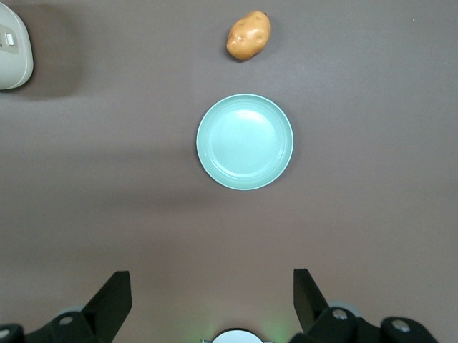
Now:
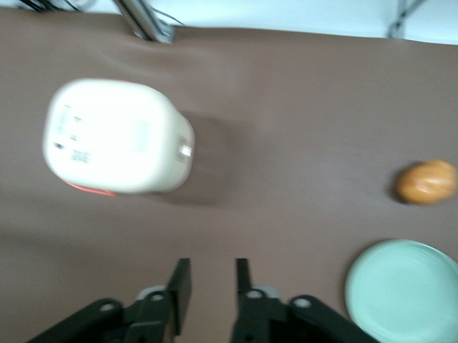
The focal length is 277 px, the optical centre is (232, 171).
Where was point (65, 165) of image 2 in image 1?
out of view
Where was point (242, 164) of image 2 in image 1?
[86, 49]
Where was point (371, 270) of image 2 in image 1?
[216, 126]
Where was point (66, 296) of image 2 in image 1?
out of view
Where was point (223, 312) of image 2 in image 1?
[104, 186]
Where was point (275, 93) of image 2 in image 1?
out of view
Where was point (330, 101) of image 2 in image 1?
out of view
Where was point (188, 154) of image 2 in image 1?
[19, 44]
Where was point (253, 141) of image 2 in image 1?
[90, 23]
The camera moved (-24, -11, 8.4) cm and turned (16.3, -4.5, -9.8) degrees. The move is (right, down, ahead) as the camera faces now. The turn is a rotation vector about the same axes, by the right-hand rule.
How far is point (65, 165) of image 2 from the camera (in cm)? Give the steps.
Match in image 1: out of view, so can't triangulate
Depth ≈ 39.0 cm
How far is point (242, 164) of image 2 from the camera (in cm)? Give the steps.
Match in image 1: (86, 49)
Lens distortion: small
Corrected for the turn = (86, 49) rotated by (-16.3, 4.5, 9.8) degrees = (137, 119)
Parallax in x = 137 − 242 = -105 px
Pixels from centre = 137 − 232 = -95 px
Depth = (focal length × move right − pixels from centre × move ahead) / parallax = (277 × (-24) − (-95) × 8.4) / (-105) = (-6648 − (-798)) / (-105) = -5850 / (-105) = 55.7 cm
